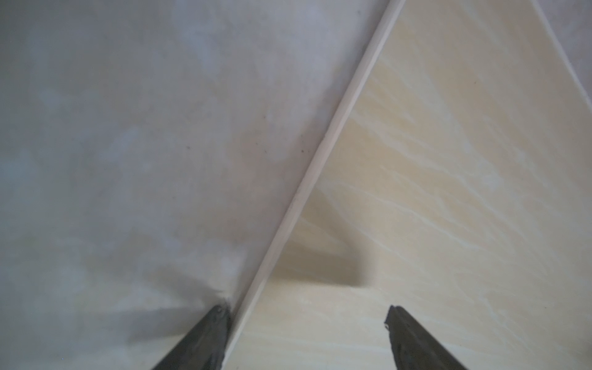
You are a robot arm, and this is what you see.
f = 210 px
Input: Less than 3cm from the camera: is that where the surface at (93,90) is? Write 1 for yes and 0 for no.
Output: 0
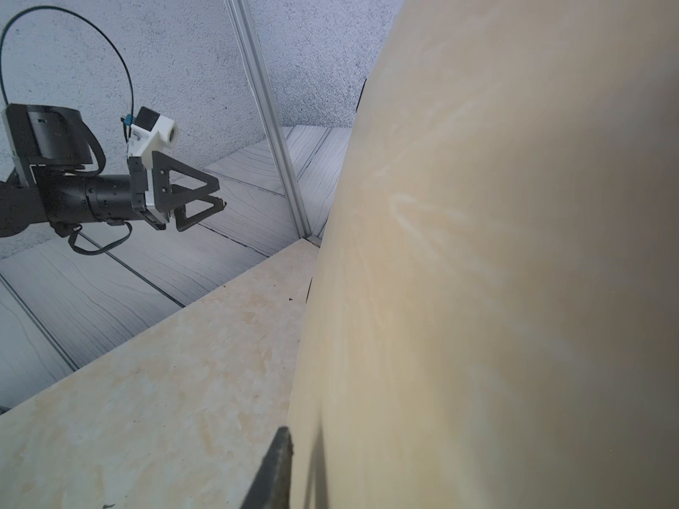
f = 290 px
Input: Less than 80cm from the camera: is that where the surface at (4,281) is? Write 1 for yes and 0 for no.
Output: 1
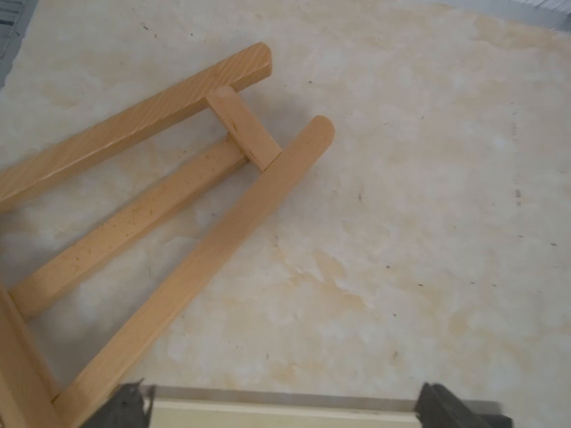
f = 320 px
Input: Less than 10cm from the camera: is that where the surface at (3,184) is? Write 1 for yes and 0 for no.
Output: 0
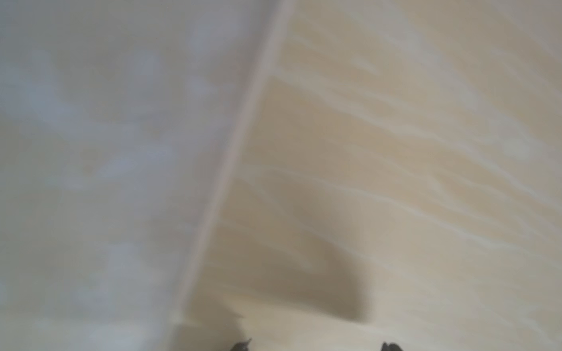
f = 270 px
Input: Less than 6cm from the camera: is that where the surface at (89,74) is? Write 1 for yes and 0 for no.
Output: 0
